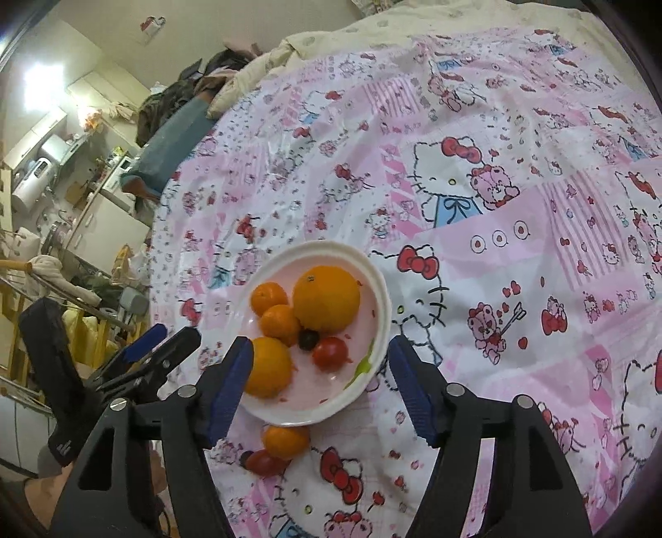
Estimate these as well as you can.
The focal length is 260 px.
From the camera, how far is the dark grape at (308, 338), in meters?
0.243 meters
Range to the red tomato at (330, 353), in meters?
0.218 meters
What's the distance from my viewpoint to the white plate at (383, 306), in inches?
8.6 inches
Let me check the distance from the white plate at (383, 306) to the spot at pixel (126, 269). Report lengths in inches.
84.9 inches
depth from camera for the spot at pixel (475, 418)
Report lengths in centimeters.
6.0 centimeters
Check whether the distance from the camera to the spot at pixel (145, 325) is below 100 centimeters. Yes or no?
no
